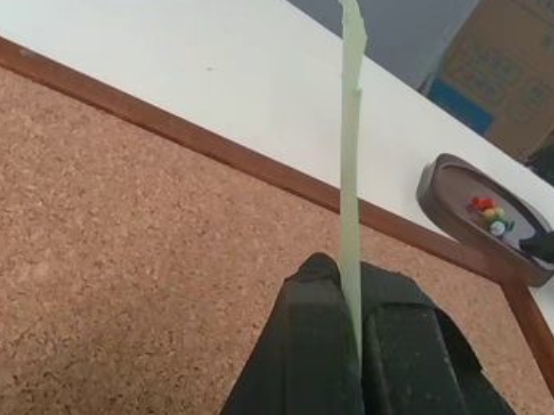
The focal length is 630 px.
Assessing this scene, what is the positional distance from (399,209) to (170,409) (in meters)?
0.214

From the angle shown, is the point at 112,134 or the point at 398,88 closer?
the point at 112,134

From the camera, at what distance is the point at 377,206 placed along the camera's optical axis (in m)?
0.300

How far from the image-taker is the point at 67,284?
16.9cm

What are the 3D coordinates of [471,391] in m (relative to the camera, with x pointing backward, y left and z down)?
(-0.065, -0.021, 0.019)

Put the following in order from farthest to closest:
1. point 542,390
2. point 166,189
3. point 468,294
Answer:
point 468,294, point 542,390, point 166,189

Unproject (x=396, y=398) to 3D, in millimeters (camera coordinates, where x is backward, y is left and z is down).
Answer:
(-61, -12, 19)

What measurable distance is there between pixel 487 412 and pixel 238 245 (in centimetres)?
16.5

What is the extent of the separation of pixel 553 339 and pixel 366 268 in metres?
0.223

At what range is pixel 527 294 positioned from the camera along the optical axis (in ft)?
0.975

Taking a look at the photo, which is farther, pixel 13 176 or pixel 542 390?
pixel 542 390

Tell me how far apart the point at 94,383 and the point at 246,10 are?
402 mm

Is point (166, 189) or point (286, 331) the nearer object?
point (286, 331)

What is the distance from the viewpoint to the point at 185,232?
214mm

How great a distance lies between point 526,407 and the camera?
234 mm

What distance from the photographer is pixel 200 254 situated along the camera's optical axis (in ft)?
0.683

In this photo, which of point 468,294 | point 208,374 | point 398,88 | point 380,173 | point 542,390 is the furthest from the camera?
point 398,88

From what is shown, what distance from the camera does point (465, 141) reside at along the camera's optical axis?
1.662 feet

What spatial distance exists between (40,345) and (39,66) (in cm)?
13.6

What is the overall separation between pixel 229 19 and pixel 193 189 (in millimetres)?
257

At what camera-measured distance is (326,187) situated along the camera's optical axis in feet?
0.950

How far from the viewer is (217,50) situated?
1.319 ft

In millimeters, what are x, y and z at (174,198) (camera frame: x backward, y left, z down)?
(-227, 36, -3)
